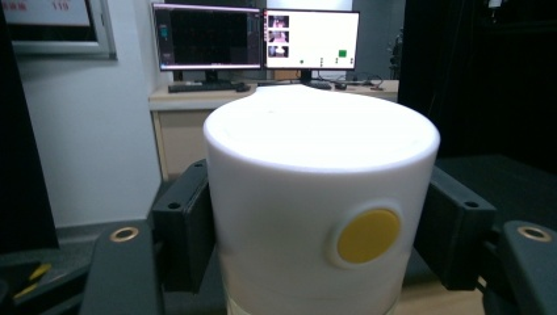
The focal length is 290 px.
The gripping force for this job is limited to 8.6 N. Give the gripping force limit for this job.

8.6 N

How far from the camera would you say the tub at (308, 196) is (m)? Just the number.

0.06

Range to the spot at (239, 38) (m)? Just the number.

1.65

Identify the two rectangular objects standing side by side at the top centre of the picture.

Computer monitors

depth from camera for the spot at (473, 142)
(Unit: m) Just the number.

1.32

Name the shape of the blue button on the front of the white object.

It's round, but yellow, not blue.

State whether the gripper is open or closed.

The gripper is partly open, with its jaws on either side of a wide object.

